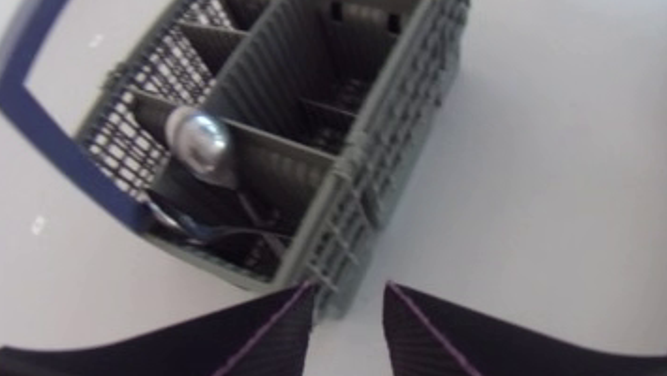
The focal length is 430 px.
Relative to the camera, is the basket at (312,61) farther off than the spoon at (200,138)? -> Yes
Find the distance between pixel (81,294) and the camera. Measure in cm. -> It's about 29.9 centimetres away.
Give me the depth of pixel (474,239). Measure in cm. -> Close to 25.2 centimetres.
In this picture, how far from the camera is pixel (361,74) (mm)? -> 285 millimetres.
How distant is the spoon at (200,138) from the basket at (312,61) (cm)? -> 10.7 centimetres or so.
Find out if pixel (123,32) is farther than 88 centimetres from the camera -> No
